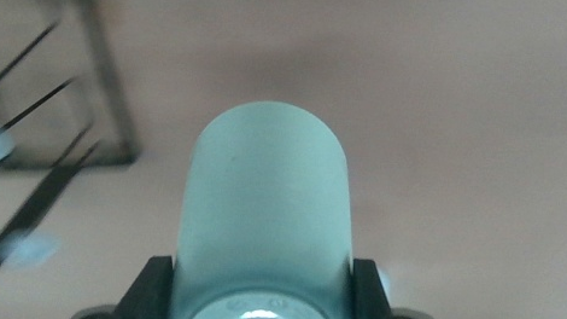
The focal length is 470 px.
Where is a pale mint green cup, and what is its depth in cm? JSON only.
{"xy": [262, 302], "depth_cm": 13.0}
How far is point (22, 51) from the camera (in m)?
0.374
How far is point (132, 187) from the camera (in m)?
0.440
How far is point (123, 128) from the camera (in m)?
0.407
